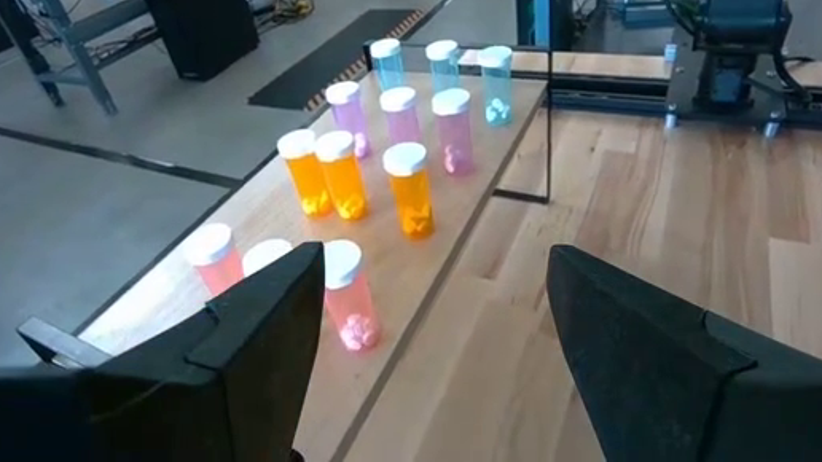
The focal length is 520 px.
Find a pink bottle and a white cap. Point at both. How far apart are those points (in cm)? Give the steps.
Pink bottle: at (451, 102), depth ≈ 35.9 cm
White cap: at (341, 252), depth ≈ 25.2 cm
Gap in the image plane ≈ 11.0 cm
Depth gap = 35.9 − 25.2 = 10.7 cm
Straight-line distance = √(gap in the image plane² + depth gap²) = √(11.0² + 10.7²) = 15.3 cm
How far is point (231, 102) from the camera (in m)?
2.898
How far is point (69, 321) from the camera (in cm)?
169.9
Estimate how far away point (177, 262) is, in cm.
36.2
